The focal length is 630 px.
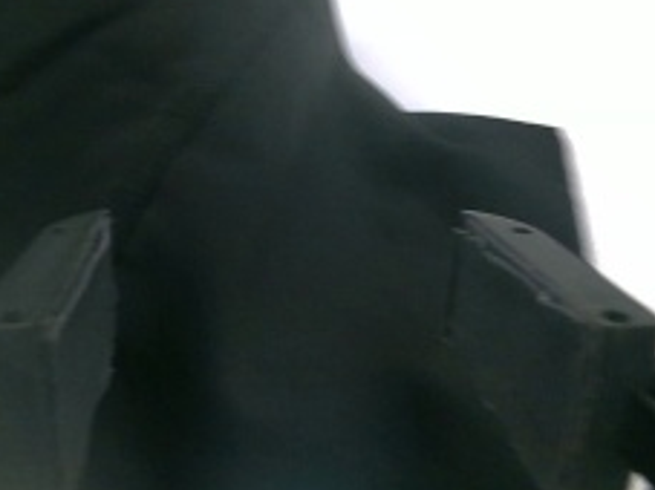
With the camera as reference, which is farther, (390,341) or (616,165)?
(616,165)

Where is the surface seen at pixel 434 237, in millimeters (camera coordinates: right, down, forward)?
(28, -2, 177)

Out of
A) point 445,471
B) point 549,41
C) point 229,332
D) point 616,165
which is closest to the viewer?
point 445,471

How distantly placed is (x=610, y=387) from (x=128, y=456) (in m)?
0.089

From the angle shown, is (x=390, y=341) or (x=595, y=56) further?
(x=595, y=56)

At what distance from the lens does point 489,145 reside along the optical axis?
0.200 m

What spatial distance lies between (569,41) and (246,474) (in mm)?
204

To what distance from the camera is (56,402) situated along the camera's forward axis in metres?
0.063

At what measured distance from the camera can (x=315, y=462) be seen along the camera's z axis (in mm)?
122

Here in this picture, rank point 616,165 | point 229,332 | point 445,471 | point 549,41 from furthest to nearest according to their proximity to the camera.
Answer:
1. point 549,41
2. point 616,165
3. point 229,332
4. point 445,471

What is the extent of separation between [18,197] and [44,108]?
0.110 ft

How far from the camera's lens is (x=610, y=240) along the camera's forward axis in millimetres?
182

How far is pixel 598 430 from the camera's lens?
0.247ft

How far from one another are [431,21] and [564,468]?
214mm

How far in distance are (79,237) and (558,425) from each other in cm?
6.6

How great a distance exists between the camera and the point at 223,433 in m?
0.128

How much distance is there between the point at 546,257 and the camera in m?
0.091

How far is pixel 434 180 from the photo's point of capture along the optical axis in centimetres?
19.0

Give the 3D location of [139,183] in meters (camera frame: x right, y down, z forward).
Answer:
(-0.054, -0.018, 0.175)

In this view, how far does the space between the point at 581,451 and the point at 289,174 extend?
126 mm

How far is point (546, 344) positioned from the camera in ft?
0.262

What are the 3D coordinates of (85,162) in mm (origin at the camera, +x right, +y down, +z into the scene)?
(-72, -24, 176)
